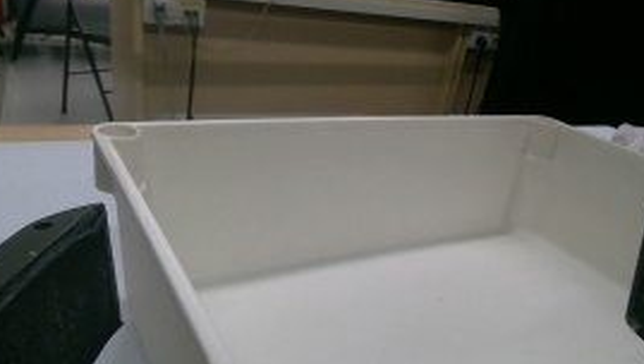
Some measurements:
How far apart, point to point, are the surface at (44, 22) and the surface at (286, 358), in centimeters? 267.6 cm
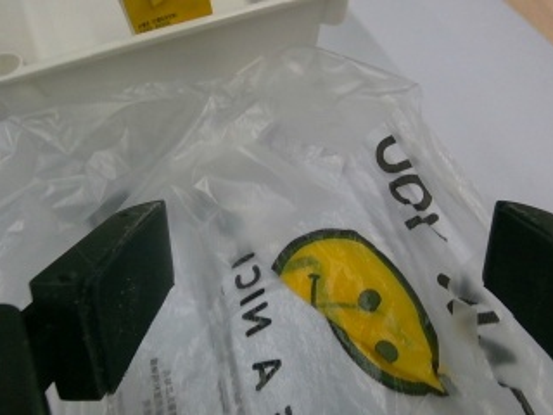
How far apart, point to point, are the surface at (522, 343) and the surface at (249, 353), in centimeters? 12.2 cm
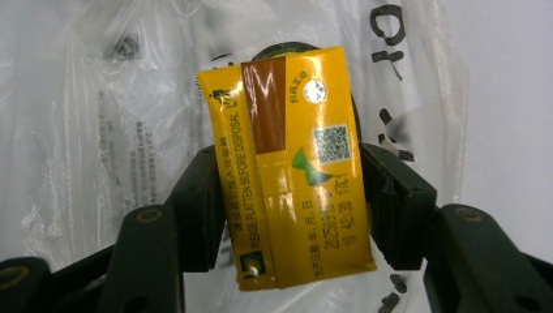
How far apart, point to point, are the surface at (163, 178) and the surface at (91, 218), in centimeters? 4.5 cm
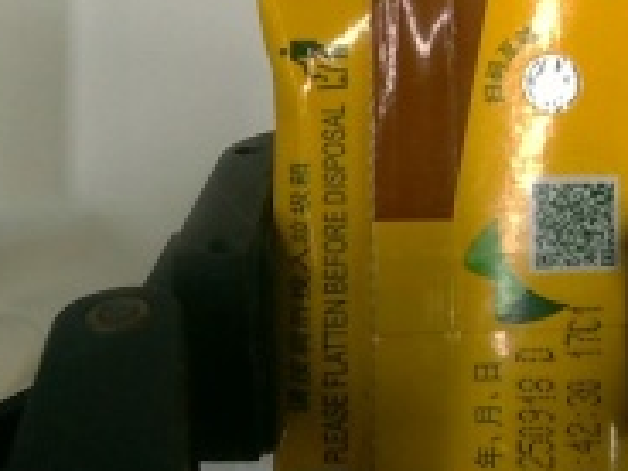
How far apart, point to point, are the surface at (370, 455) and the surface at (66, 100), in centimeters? 17.6 cm
